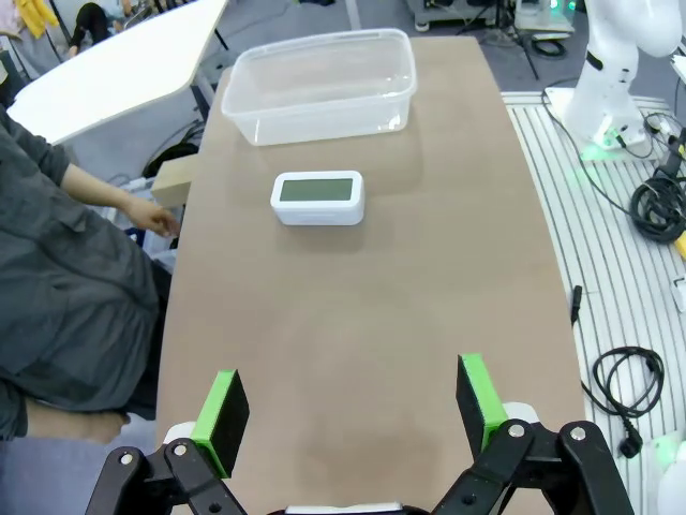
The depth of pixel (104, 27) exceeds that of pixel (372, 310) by 226.7 centimetres.
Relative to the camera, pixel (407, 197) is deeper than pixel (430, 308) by 8.0 centimetres.
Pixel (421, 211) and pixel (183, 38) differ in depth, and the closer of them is pixel (421, 211).
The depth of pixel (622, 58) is 53.2 centimetres.
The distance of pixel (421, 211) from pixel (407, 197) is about 3.4 centimetres.
